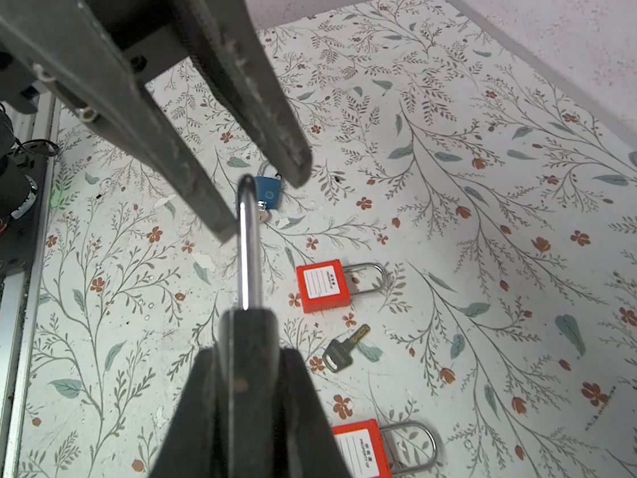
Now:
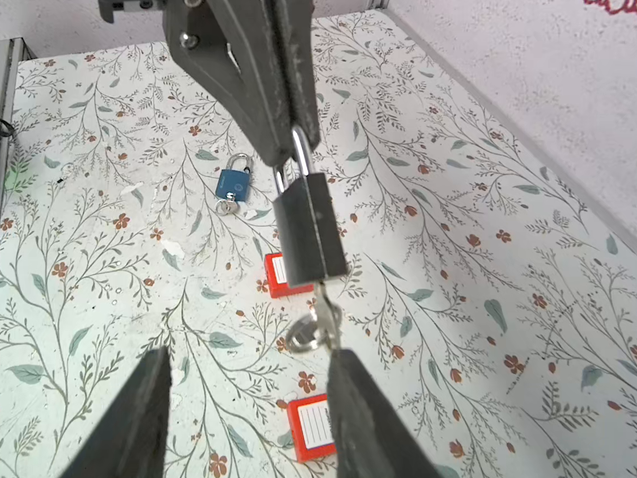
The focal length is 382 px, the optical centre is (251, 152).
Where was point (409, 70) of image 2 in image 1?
[461, 50]
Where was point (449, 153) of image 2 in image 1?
[510, 142]
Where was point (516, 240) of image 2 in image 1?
[596, 242]
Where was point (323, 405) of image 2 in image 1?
[362, 434]
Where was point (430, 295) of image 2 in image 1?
[487, 309]
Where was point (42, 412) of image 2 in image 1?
[79, 427]
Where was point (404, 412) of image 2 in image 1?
[453, 446]
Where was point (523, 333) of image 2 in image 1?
[608, 356]
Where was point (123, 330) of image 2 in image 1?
[155, 346]
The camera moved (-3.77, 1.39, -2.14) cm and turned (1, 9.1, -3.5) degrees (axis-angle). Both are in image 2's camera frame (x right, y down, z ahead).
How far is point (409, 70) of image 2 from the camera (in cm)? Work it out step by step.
Same point in image 1: (461, 50)
Lens distortion: small
With the camera's turn undone = (461, 50) rotated by (-1, -9.1, 3.5) degrees = (392, 74)
Parallax in x = 392 - 409 = -17 px
Pixels from centre = 392 - 251 = 141 px
Depth = (focal length * move right - pixels from centre * move ahead) / parallax = (382 * (-3.77) - 141 * (-2.14)) / (-17) = (-1440.14 - (-301.74)) / (-17) = -1138.4 / (-17) = 67.0 cm
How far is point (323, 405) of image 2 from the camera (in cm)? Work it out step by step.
Same point in image 1: (362, 434)
Lens distortion: small, but non-square pixels can throw off triangulation
Depth by eye: about 31.7 cm
